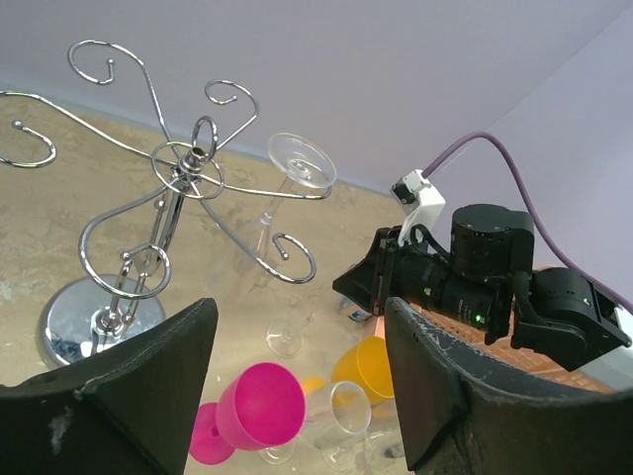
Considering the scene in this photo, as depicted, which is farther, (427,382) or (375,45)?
(375,45)

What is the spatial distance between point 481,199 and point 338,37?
55.5cm

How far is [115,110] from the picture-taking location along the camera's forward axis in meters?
0.705

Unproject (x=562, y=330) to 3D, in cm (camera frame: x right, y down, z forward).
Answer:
(20.3, 7.5, 32.0)

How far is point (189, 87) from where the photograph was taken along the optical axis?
28.11 inches

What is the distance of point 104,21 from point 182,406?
2.238ft

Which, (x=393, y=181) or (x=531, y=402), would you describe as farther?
(x=393, y=181)

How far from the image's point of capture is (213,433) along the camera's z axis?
1.639 ft

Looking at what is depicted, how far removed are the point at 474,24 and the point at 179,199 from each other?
0.710 m

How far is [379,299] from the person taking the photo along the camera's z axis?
428 mm

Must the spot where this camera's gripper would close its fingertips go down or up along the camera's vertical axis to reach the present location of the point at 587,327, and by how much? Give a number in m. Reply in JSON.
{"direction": "down", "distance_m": 0.048}

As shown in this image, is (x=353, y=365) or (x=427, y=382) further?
(x=353, y=365)

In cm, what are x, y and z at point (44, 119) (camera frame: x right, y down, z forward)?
(-44.8, -19.6, 61.3)

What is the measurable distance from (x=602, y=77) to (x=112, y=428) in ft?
3.407

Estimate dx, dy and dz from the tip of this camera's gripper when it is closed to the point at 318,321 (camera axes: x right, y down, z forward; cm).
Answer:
(0.3, 12.3, 56.2)

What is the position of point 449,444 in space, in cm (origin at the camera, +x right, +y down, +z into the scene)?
(2.6, 4.1, 7.6)

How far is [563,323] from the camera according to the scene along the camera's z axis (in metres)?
0.324

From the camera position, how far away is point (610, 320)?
336 millimetres

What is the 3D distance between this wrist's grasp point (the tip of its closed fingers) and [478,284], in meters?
0.265

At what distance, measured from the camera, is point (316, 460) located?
0.564 meters

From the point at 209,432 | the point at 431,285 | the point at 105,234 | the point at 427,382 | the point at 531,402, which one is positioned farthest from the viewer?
the point at 105,234

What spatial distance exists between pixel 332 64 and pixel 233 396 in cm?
62.3

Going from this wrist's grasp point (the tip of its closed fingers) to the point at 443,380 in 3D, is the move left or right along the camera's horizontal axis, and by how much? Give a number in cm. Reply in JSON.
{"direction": "right", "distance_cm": 3.3}

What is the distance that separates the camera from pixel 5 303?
0.451 m

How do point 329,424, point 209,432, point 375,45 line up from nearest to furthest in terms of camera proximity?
point 329,424 < point 209,432 < point 375,45

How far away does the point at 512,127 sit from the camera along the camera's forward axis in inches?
37.44

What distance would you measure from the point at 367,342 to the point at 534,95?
0.773 metres
